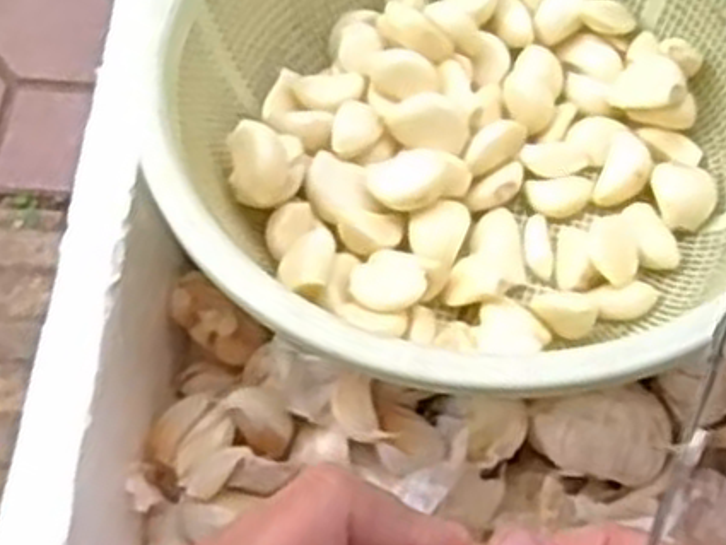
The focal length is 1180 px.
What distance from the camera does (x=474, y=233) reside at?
0.471m

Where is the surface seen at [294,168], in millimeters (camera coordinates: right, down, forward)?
(-26, -41, 458)

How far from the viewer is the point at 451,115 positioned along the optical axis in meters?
0.478

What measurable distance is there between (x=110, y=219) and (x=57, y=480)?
9.4 cm

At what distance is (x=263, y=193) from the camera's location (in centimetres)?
44.8

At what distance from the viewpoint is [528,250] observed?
47.1 centimetres

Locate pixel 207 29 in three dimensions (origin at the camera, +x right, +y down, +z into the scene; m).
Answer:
(-0.061, -0.095, 0.462)

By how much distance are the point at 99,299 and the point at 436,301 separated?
0.418ft

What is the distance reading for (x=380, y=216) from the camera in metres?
0.469

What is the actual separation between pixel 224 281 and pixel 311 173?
101 millimetres

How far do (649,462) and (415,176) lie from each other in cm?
14.3

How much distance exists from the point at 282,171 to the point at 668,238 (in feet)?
0.516

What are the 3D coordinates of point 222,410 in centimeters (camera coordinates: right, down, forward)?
(-5.2, 5.2, 45.5)

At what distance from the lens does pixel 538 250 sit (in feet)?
1.544

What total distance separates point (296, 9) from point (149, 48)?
0.093 m

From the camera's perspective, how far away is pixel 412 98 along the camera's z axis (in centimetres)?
48.0

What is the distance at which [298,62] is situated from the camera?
51.7 cm

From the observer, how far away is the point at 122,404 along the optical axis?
1.451ft
